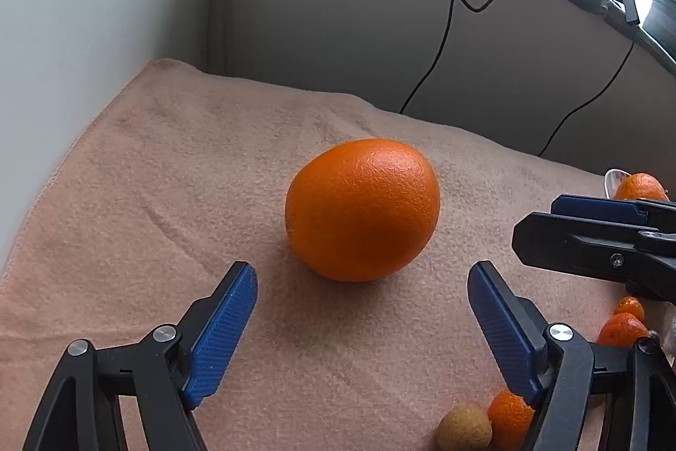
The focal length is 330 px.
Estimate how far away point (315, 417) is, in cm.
10.5
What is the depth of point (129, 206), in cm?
14.1
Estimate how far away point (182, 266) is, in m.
0.133
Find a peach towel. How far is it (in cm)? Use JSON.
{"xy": [154, 196], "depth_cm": 15.0}
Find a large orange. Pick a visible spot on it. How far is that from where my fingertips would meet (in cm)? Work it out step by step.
Where the fingertips would meet: pixel (362, 264), depth ~ 13.1 cm
Large orange: pixel (362, 210), depth ~ 12.7 cm
Forward = object depth - fingertip depth = 12.7 - 13.1 = -0.4 cm
Right of the fingertips ~ 0.0 cm
Down from the fingertips ~ -2.2 cm
Distance = sqrt(forward**2 + right**2 + down**2) = sqrt((-0.4)**2 + 0.0**2 + (-2.2)**2) = 2.2 cm
